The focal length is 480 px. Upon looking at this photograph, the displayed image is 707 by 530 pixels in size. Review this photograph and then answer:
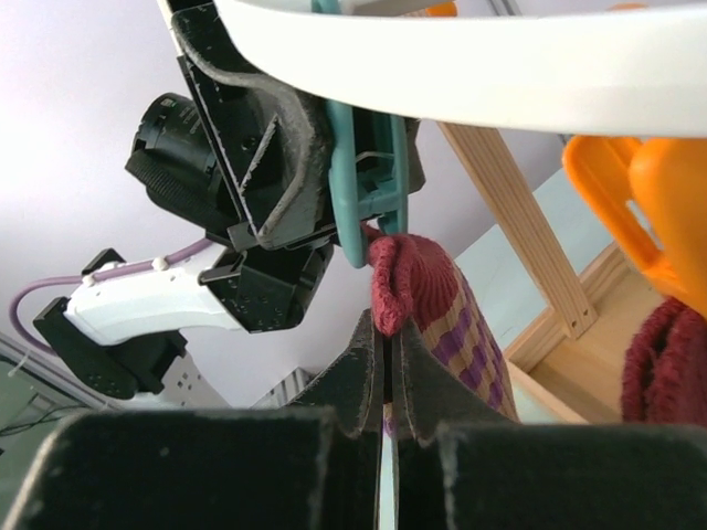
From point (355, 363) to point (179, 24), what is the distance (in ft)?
0.516

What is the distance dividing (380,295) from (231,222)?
200mm

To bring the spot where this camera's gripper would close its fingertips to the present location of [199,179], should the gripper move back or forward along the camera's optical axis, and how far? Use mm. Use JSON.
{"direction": "forward", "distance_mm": 129}

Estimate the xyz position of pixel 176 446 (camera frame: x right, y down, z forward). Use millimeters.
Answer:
(-12, 12, 33)

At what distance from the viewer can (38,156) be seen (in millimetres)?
742

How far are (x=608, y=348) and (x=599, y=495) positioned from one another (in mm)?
607

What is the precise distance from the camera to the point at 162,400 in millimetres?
517

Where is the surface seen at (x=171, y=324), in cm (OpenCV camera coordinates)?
(-14.5, 4.7, 39.5)

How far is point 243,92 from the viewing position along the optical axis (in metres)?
0.189

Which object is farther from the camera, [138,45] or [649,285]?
[138,45]

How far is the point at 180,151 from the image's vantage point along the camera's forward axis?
0.273 meters

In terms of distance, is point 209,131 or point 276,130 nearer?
point 276,130

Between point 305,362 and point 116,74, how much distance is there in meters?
0.613

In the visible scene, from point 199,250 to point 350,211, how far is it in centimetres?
27.3

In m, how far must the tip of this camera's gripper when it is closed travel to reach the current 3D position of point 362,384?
0.064

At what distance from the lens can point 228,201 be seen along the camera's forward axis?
0.949ft

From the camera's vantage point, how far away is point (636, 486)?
2.9 cm

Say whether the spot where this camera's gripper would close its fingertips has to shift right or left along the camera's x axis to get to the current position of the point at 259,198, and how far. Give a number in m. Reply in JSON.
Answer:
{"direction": "left", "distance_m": 0.046}

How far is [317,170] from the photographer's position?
4.99 inches

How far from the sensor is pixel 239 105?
19.1 centimetres

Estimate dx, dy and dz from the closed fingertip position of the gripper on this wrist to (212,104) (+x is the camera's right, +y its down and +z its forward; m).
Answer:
(-0.066, -0.080, 0.042)

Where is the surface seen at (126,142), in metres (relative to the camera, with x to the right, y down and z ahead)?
(-0.348, -0.188, 0.763)

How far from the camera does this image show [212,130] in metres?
0.200

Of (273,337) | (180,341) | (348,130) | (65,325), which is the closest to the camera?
(348,130)

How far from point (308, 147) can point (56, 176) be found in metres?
0.782

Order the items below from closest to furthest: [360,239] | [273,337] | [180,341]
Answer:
[360,239] → [180,341] → [273,337]

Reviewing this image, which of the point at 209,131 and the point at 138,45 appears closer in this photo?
the point at 209,131
